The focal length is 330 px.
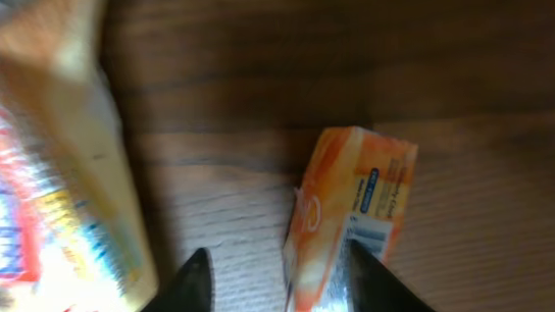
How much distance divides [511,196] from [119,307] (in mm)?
184

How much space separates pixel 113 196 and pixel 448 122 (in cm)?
15.3

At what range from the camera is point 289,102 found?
6.12 inches

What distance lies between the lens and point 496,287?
0.171 meters

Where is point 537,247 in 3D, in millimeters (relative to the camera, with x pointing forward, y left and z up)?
(170, -132, -46)

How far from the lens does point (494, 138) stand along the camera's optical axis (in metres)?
0.164

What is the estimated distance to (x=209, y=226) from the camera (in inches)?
6.21

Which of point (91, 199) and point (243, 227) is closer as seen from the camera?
point (91, 199)

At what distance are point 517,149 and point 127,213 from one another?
183 millimetres

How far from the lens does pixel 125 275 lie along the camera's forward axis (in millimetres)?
117

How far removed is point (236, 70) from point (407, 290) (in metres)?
0.118

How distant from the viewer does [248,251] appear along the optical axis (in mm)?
160

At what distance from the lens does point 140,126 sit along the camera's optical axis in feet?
0.498

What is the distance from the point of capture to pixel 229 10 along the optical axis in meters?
0.150

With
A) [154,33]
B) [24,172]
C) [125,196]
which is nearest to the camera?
[24,172]

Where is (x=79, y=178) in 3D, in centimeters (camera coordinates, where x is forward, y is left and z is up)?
(10.8, 6.6, -0.8)

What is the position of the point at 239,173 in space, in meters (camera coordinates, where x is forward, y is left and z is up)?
(0.157, 0.018, -0.008)

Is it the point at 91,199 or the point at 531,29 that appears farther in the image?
the point at 531,29

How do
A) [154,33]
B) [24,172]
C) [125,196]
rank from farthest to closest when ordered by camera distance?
[154,33]
[125,196]
[24,172]

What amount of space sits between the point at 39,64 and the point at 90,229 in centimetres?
5.6

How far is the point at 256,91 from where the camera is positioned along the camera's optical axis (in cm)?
15.4

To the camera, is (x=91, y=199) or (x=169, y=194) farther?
(x=169, y=194)

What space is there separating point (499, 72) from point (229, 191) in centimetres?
14.3
